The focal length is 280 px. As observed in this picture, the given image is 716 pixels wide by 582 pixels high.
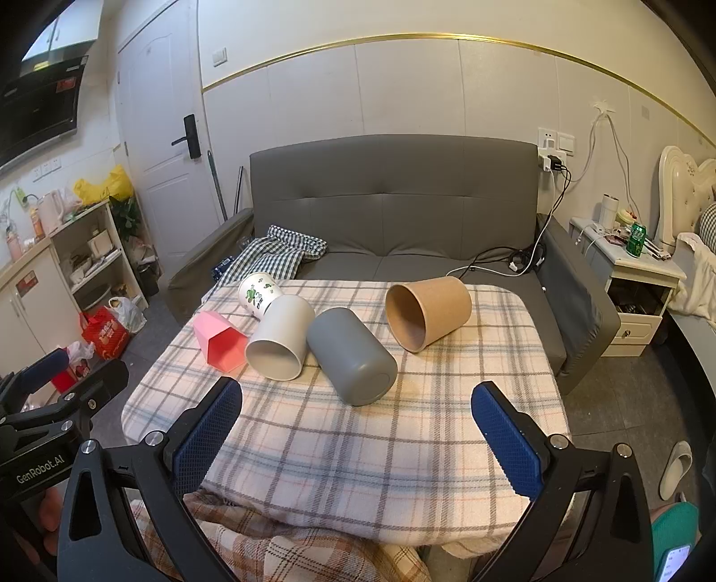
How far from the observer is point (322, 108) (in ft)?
3.00

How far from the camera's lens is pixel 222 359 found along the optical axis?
0.35 metres

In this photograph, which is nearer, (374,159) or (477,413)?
(477,413)

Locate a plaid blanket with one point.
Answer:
[286, 550]

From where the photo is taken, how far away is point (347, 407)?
11.38 inches

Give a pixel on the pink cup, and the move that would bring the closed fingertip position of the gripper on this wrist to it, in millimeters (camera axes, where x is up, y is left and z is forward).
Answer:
[219, 340], offset (-16, 188, 210)

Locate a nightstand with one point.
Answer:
(635, 286)

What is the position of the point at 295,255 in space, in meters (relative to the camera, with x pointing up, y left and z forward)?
(0.155, 0.216, 0.926)

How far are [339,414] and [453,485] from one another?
14.3cm

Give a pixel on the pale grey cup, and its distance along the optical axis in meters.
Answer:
[281, 342], 0.293 meters

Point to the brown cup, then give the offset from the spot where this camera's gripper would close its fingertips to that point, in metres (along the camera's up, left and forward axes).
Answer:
(427,310), offset (0.025, -0.077, 0.174)

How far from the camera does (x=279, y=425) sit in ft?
0.90

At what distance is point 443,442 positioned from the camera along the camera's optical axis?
9.44 inches

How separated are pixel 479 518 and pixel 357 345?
8.35 inches

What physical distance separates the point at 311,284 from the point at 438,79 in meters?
0.90

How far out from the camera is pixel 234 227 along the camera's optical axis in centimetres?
106.6

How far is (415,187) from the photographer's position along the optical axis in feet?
2.96

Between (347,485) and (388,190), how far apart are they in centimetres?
92.7

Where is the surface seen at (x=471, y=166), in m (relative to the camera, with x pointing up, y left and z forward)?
(0.463, -0.392, 0.813)

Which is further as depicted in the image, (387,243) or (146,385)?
(387,243)

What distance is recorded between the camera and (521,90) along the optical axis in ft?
2.16

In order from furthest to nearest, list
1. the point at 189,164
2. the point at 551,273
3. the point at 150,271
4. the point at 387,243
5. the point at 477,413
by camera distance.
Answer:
the point at 150,271 → the point at 189,164 → the point at 387,243 → the point at 551,273 → the point at 477,413

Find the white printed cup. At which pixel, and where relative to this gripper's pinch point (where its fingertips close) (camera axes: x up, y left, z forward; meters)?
(259,293), offset (0.047, 0.146, 0.261)
